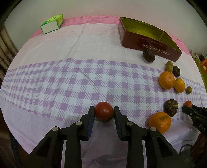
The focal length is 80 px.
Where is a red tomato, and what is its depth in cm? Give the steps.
Pixel: (103, 110)
Edges: (103, 101), (103, 121)
Size in pixels = 121 − 101 = 20 px
Actual size ≈ 2.8 cm
Distance = focal length × actual size / size in pixels = 80 × 2.8 / 20 = 11.2 cm
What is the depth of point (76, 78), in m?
0.150
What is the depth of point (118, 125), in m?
0.082
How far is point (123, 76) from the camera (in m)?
0.156
